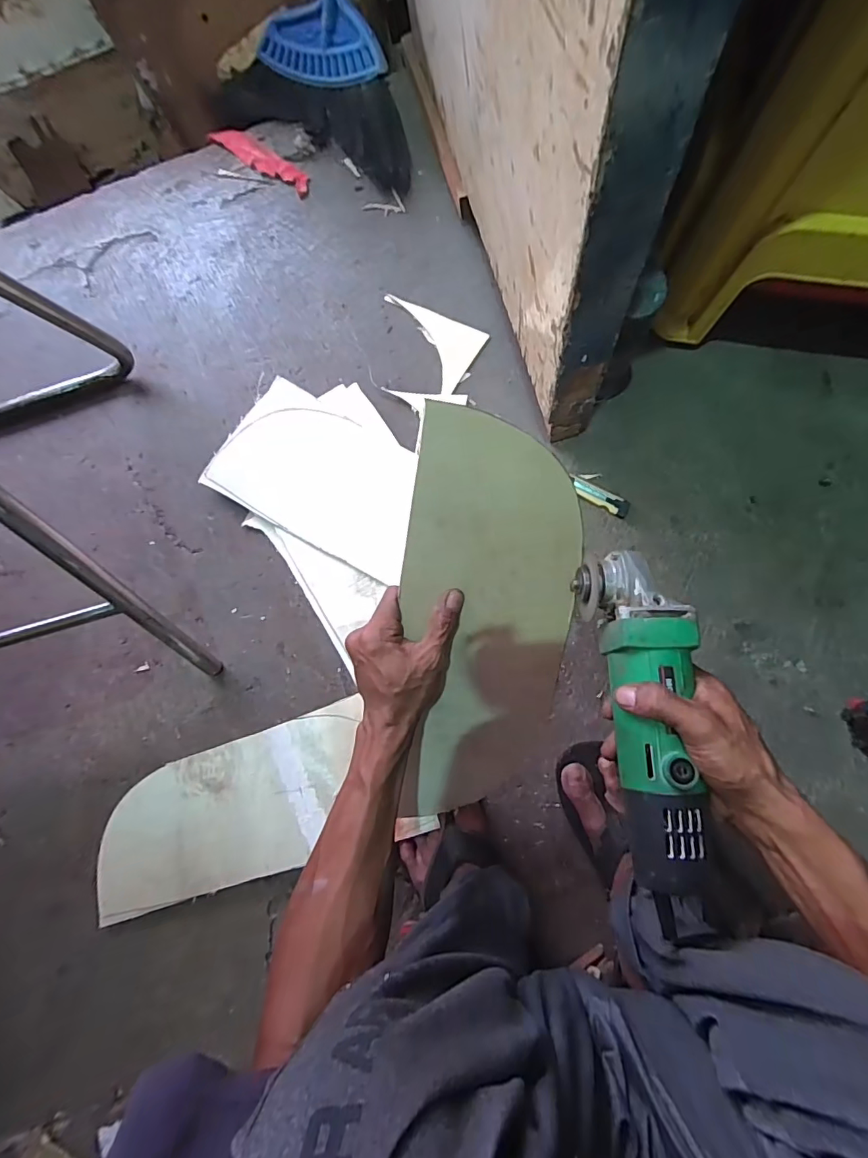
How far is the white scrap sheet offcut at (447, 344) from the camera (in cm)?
64.0
